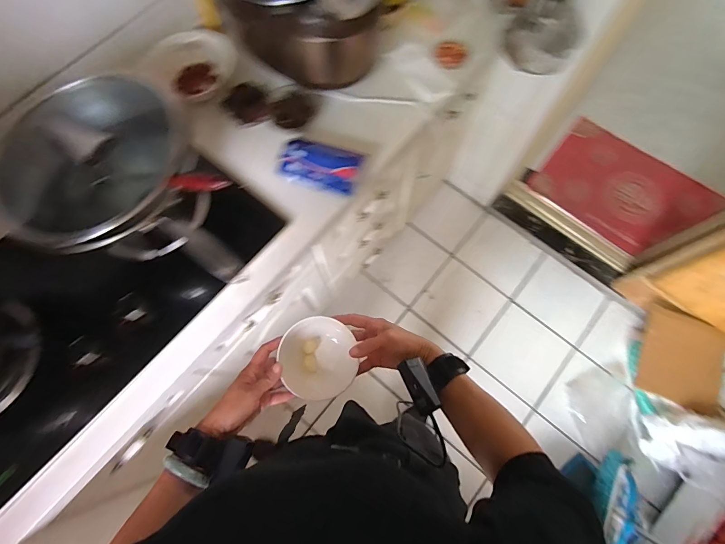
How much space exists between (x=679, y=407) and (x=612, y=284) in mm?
472

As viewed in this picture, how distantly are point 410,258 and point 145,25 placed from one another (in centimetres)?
111.3

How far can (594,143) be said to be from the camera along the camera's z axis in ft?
5.18

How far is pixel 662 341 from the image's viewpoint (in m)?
1.27

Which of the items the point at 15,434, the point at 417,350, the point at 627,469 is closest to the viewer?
the point at 417,350

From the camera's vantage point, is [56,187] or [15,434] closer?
[56,187]

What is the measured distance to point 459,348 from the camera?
143.5 cm

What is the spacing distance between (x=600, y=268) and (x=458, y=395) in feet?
4.39

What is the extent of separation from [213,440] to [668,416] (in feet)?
4.60

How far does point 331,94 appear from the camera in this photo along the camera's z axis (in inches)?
33.15

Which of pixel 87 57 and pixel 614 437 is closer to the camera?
pixel 87 57

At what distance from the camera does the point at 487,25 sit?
88.5 cm

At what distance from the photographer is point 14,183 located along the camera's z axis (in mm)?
612

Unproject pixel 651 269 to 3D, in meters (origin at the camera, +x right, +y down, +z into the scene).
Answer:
(1.036, -0.010, 1.294)

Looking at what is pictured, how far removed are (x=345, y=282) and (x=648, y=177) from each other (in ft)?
4.48

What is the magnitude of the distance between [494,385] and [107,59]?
4.915 ft

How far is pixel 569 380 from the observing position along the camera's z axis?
4.491 feet

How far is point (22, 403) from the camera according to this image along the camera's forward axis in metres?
0.70

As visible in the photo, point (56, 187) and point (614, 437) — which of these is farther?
point (614, 437)

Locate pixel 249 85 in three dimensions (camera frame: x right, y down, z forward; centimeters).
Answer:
(-26.5, -43.7, 84.7)

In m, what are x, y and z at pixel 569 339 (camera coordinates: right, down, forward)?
(0.804, 0.265, 1.403)

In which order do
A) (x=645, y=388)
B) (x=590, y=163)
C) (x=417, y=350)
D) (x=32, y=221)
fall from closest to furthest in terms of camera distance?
(x=417, y=350)
(x=32, y=221)
(x=645, y=388)
(x=590, y=163)

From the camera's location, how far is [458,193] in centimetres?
155.7
